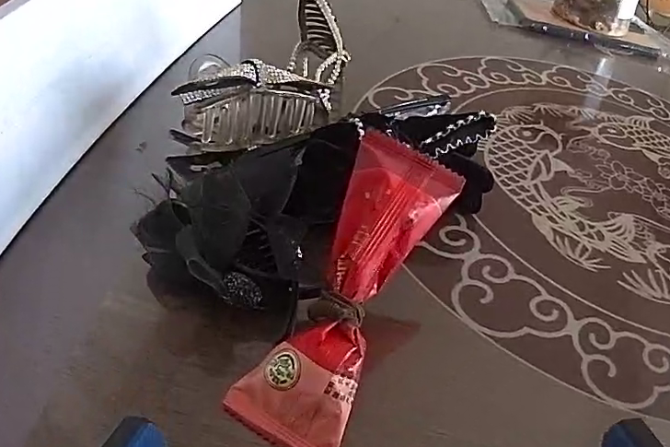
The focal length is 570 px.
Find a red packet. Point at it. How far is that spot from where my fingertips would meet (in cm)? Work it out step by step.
Where the fingertips would meet: pixel (375, 415), depth ~ 13.1 cm
Red packet: pixel (297, 399), depth ~ 18.3 cm
Ahead = object depth - fingertip depth = 18.3 - 13.1 = 5.2 cm
Right of the fingertips ~ -2.6 cm
Down from the fingertips ~ 0.9 cm
Total distance = sqrt(ahead**2 + right**2 + down**2) = sqrt(5.2**2 + (-2.6)**2 + 0.9**2) = 5.9 cm
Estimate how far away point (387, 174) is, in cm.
20.9
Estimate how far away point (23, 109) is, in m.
0.214
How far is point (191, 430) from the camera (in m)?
0.185
